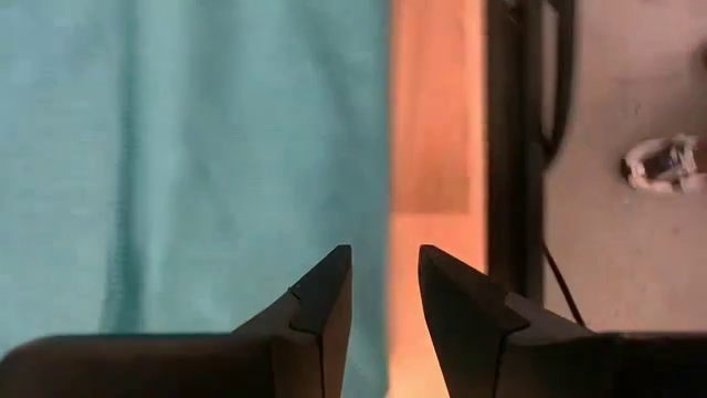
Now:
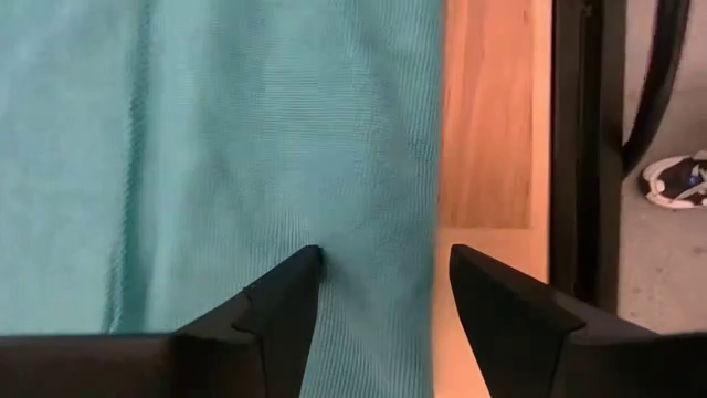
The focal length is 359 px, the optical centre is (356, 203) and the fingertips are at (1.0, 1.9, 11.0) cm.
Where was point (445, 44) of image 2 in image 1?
[392, 56]
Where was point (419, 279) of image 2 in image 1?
[375, 260]
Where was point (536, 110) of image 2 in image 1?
[472, 114]
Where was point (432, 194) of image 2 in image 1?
[385, 191]
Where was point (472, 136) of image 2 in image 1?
[418, 135]
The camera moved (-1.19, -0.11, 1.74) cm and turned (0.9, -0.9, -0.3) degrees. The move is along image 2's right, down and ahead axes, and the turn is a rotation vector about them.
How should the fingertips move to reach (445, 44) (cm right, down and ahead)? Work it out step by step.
Same point in image 1: (392, 56)
Lens distortion: small
Without the rotation = (392, 56) rotated by (-0.9, 0.9, 0.3) degrees = (398, 63)
Disparity in x = 398 - 445 = -47 px
Pixels from centre = 398 - 356 = 42 px
Depth = (focal length · move right - pixels from centre · move ahead) / disparity = (359 · (-1.19) - 42 · 1.74) / (-47) = (-427.21 - 73.08) / (-47) = -500.29 / (-47) = 10.6 cm
Right of the camera = (x - centre x) · depth / focal length = (445 - 356) · 10.6 / 359 = 2.6 cm
Down from the camera = (y - centre y) · depth / focal length = (44 - 203) · 10.6 / 359 = -4.7 cm
From the fingertips = (right, down, depth) - fingertips = (2.6, -4.7, 10.6) - (1.0, 1.9, 11.0) = (1.6, -6.6, -0.4) cm
Is that point where the fingertips would close? no
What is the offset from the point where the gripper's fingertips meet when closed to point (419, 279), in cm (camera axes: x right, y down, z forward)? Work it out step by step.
Same point in image 1: (375, 260)
Lens distortion: small
Without the rotation = (375, 260) rotated by (-0.9, 0.9, 0.3) degrees = (380, 266)
Disparity in x = 380 - 419 = -39 px
Pixels from centre = 380 - 356 = 24 px
Depth = (focal length · move right - pixels from centre · move ahead) / disparity = (359 · (-1.19) - 24 · 1.74) / (-39) = (-427.21 - 41.76) / (-39) = -468.97 / (-39) = 12.0 cm
Right of the camera = (x - centre x) · depth / focal length = (419 - 356) · 12.0 / 359 = 2.1 cm
Down from the camera = (y - centre y) · depth / focal length = (279 - 203) · 12.0 / 359 = 2.5 cm
From the fingertips = (right, down, depth) - fingertips = (2.1, 2.5, 12.0) - (1.0, 1.9, 11.0) = (1.1, 0.6, 1.0) cm
Is that point where the fingertips would close? maybe
